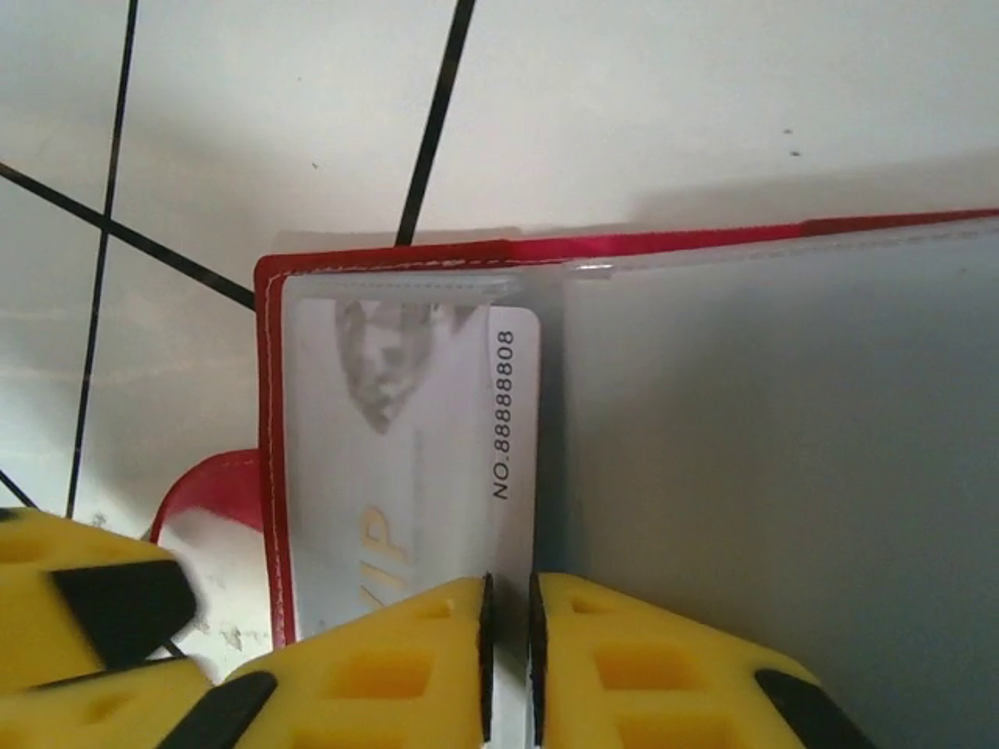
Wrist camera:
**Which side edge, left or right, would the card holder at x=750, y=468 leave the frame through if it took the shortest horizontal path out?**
right

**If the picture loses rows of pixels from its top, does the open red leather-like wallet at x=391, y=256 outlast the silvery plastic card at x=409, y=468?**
no

